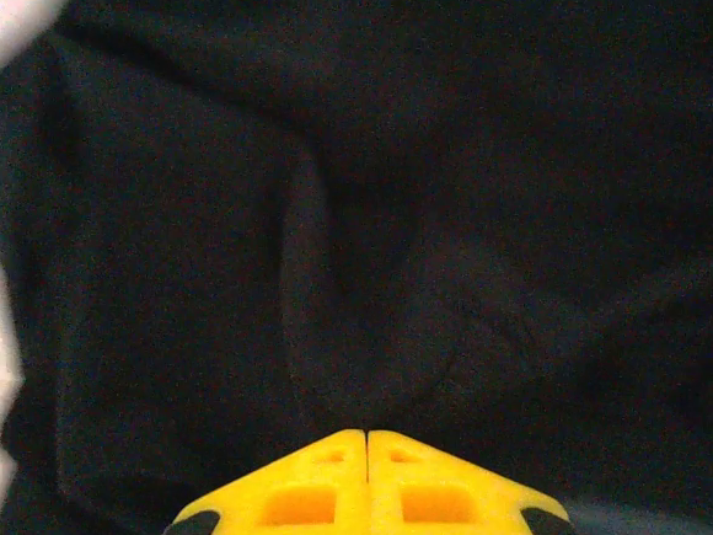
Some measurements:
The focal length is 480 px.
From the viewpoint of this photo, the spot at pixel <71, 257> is 156 millimeters away.
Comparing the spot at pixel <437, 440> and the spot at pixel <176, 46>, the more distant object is the spot at pixel <176, 46>.
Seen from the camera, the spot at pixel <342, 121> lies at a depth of 141 millimeters.
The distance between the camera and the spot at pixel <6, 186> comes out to 162 millimeters.
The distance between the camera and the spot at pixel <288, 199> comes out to 146 millimeters.
